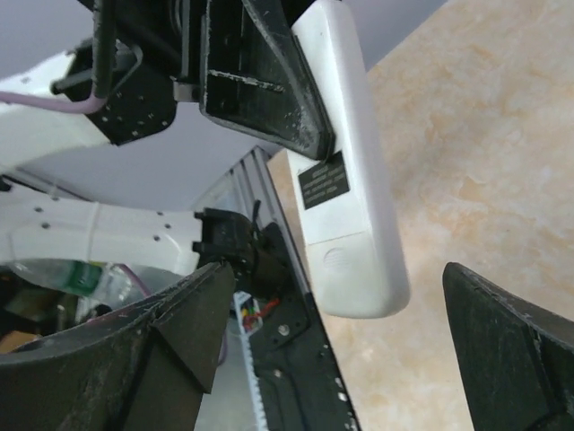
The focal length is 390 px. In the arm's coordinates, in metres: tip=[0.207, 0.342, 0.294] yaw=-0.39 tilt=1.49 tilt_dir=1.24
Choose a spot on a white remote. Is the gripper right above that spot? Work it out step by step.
White remote: pixel (348, 219)
Spot straight below the gripper: (351, 283)
Error right in the image: about 0.006 m
Error up in the image: about 0.021 m
Image right, in the arm's axes = (cos(yaw), sin(yaw)) = (cos(-0.39), sin(-0.39)) = (0.925, -0.380)
Image up, in the arm's axes = (-sin(yaw), cos(yaw)) = (0.380, 0.925)
Move = error right * image right + error up * image up = 0.006 * (0.925, -0.380) + 0.021 * (0.380, 0.925) = (0.014, 0.017) m
Goal = tip + move = (0.207, 0.342) + (0.014, 0.017) = (0.221, 0.359) m
Length of the move = sqrt(0.014^2 + 0.017^2) = 0.022 m
Lined up (within 0.02 m)? 0.022 >= 0.02, so no
